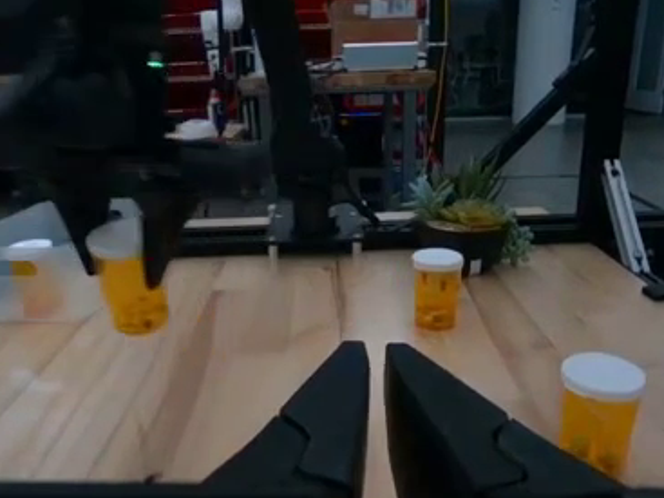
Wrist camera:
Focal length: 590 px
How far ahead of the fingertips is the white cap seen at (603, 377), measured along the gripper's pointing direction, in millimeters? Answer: 200 millimeters.
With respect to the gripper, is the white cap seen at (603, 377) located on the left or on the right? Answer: Right.
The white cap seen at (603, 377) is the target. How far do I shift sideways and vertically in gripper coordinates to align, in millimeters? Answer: Right 146 millimeters / down 117 millimeters.
